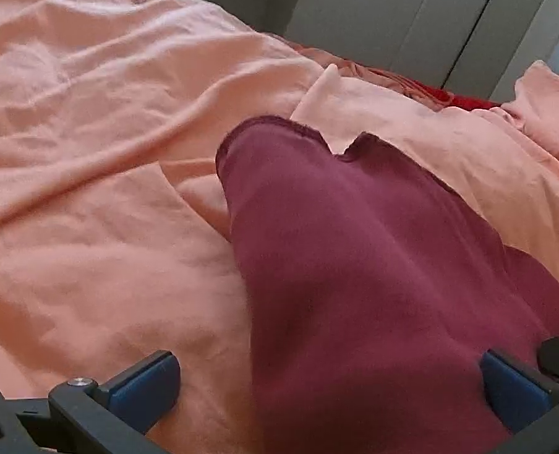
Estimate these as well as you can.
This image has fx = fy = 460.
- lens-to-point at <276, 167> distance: 0.198 m
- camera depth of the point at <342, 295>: 0.150 m
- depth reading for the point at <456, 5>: 1.649 m
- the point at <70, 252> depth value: 0.207 m
